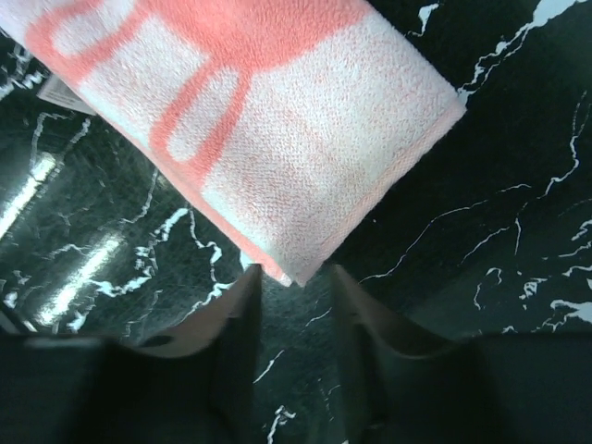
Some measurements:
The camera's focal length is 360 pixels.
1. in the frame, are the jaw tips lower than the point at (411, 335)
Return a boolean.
False.
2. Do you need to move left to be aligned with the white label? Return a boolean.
True
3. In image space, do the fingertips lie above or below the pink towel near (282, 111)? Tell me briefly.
The fingertips appear below the pink towel near (282, 111) in the image.
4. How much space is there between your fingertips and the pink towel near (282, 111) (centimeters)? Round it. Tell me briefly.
7 cm in a straight line.
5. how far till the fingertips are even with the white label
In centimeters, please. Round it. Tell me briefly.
Around 11 cm to go.
